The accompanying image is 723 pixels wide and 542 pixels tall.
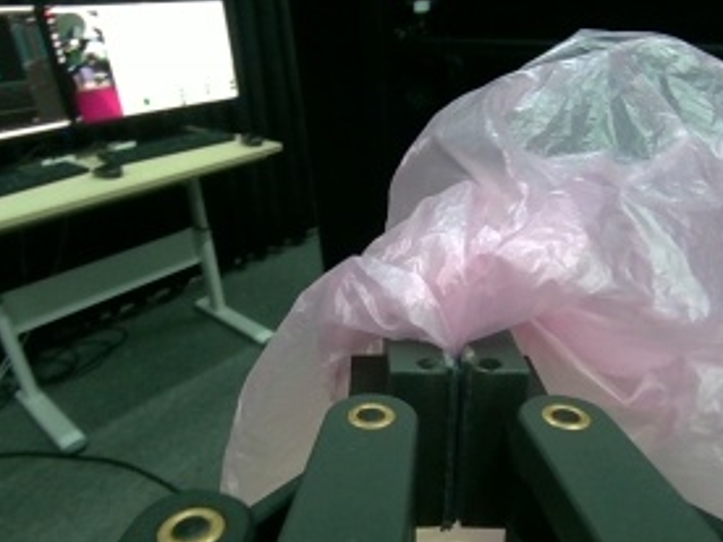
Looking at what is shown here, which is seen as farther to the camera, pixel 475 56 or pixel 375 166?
pixel 375 166

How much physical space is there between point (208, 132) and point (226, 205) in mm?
619

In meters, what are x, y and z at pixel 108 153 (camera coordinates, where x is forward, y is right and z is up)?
(1.891, -0.823, 0.384)

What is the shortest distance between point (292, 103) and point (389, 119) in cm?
110.1

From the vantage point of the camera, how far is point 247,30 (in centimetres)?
245.1

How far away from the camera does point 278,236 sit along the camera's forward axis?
3.02 metres

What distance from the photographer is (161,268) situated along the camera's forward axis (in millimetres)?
2281

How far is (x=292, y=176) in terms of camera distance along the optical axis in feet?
9.68

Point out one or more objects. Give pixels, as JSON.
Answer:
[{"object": "bag", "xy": [677, 257]}]

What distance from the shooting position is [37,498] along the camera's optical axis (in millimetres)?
1609

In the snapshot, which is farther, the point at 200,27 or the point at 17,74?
the point at 200,27

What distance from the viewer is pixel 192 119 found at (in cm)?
238.6

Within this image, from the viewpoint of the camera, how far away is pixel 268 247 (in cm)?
298.8

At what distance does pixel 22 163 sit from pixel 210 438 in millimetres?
1053

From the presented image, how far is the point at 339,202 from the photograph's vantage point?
189.3 cm

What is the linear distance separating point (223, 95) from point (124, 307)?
1.04 m

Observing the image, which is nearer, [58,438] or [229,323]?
[58,438]

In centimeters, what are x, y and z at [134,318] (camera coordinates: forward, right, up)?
(250.5, -98.4, -20.6)
